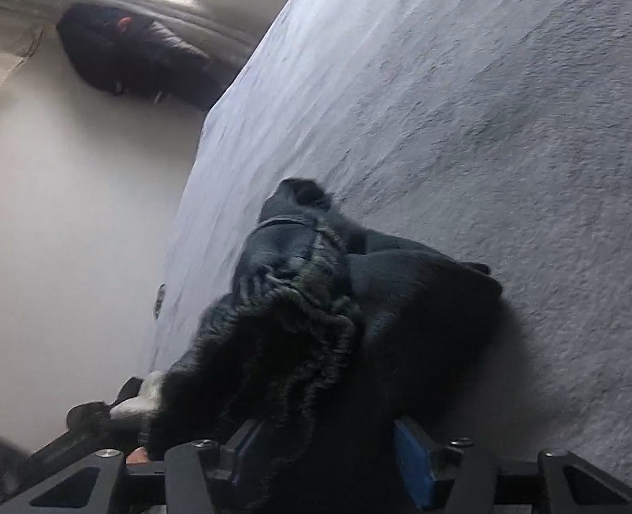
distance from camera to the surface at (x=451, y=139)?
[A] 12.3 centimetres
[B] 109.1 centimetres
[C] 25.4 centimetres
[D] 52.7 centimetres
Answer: C
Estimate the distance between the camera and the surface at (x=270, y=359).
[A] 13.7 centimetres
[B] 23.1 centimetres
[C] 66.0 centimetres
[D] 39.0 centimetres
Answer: A
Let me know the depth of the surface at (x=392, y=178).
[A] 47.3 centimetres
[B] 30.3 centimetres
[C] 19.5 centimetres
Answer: B
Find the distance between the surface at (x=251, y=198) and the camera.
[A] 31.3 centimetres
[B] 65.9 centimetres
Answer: B
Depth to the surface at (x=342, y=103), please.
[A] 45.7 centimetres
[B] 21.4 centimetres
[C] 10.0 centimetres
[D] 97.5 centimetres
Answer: A
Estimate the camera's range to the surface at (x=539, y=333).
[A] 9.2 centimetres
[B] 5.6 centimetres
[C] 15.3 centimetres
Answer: C
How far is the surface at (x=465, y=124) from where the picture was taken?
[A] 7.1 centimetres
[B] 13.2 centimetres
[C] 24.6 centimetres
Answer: C
